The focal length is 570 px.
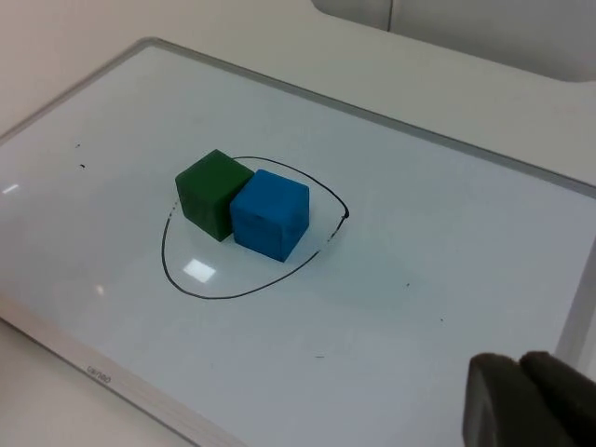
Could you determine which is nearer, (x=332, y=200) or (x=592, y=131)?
(x=332, y=200)

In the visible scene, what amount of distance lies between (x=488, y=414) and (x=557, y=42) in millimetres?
702

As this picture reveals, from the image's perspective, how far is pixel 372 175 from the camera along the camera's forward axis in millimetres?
563

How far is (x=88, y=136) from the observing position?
0.595 metres

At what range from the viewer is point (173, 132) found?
60.4 cm

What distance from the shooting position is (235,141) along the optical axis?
596 millimetres

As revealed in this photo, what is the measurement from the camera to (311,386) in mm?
411

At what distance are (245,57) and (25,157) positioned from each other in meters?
0.288

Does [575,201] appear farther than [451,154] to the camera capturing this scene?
No

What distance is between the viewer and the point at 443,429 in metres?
0.392

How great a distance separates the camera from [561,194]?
0.551 m

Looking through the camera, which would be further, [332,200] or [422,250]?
[332,200]

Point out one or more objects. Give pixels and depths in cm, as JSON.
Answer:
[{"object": "green cube", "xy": [212, 193], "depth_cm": 47.1}, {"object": "blue cube", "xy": [271, 212], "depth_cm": 45.5}]

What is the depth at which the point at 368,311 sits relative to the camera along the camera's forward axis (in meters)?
0.454

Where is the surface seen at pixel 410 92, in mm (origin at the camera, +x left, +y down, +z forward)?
(-132, -172, 665)

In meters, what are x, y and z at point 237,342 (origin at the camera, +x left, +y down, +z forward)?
(0.045, 0.078, 0.434)

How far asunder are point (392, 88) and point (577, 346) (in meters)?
0.362

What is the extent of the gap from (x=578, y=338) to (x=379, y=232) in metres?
0.179
